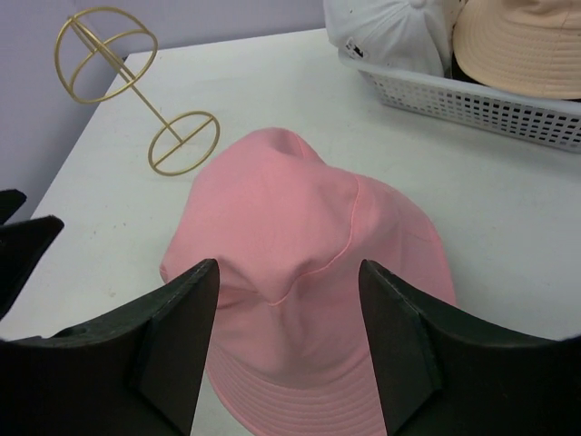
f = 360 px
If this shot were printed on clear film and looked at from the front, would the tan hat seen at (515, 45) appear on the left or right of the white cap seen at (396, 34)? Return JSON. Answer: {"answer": "right"}
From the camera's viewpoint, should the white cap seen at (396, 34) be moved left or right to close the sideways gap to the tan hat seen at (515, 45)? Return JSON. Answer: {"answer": "right"}
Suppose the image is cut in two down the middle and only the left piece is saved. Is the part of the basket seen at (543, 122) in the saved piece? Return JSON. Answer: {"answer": "no"}
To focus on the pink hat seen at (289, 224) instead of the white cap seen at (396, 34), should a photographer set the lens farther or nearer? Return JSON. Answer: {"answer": "nearer"}
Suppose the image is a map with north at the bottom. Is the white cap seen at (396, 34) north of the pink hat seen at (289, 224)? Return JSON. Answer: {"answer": "no"}
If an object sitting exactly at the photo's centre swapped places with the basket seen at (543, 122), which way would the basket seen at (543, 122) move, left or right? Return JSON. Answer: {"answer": "left"}
